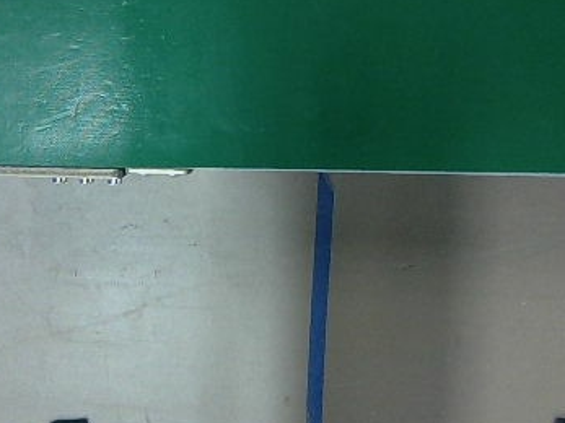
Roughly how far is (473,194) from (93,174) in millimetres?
224

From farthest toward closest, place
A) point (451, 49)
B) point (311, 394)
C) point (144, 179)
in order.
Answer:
1. point (311, 394)
2. point (144, 179)
3. point (451, 49)

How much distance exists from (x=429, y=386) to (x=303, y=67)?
22.6 centimetres

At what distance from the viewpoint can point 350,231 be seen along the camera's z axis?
0.46 metres

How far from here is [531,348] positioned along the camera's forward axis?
47.8cm

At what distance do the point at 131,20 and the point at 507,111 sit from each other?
0.633 feet

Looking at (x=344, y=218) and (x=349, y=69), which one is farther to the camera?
(x=344, y=218)

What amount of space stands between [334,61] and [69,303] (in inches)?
8.90

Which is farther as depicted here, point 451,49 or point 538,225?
point 538,225

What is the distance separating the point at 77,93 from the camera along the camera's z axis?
1.227ft

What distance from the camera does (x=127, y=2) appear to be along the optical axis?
14.39 inches

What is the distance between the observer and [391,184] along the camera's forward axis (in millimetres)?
455

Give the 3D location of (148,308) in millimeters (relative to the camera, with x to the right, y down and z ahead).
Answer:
(-82, 59, 469)

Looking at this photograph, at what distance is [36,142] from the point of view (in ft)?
1.24

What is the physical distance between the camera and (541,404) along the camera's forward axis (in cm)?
48.6

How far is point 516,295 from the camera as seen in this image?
18.54 inches

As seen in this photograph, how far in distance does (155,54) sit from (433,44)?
0.454 ft

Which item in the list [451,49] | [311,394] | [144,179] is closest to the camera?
[451,49]

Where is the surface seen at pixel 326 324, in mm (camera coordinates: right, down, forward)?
(27, 70, 473)

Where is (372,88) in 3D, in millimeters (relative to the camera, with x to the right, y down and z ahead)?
(45, -62, 375)

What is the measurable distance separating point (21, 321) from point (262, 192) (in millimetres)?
170

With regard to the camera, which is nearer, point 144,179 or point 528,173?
point 528,173

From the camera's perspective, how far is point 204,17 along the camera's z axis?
36.8 centimetres
